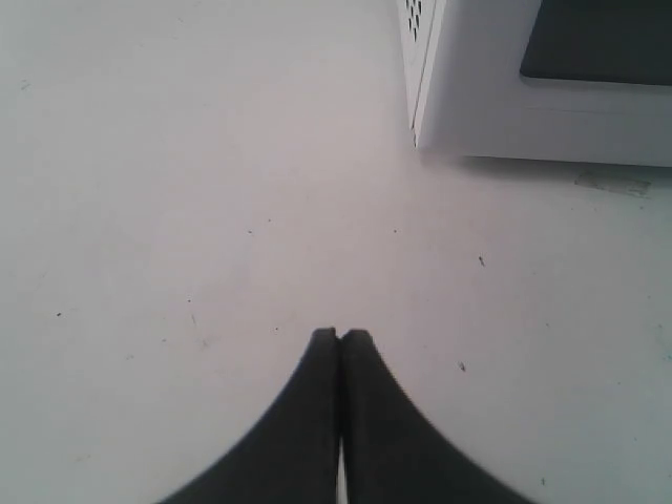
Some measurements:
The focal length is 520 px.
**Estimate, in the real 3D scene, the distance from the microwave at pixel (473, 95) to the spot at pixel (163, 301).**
Approx. 22.4 cm.

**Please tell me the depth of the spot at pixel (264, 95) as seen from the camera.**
Approx. 43.9 cm.

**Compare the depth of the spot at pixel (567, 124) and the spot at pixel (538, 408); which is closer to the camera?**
The spot at pixel (538, 408).

